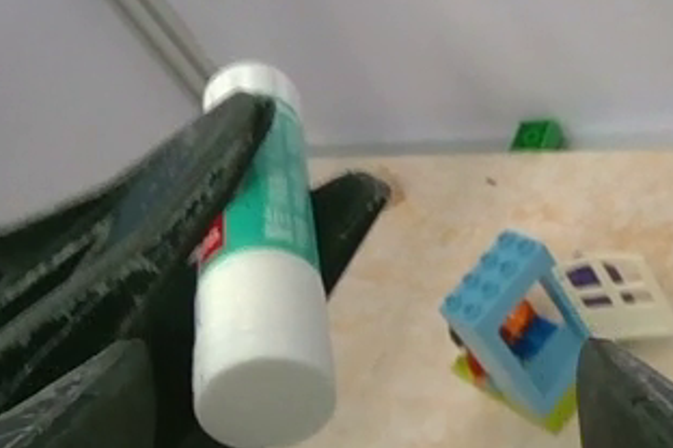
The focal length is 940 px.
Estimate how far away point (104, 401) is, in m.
0.120
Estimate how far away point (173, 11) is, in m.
0.894
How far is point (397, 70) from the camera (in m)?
0.819
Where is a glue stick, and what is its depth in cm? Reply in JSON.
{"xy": [259, 298], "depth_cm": 13.2}
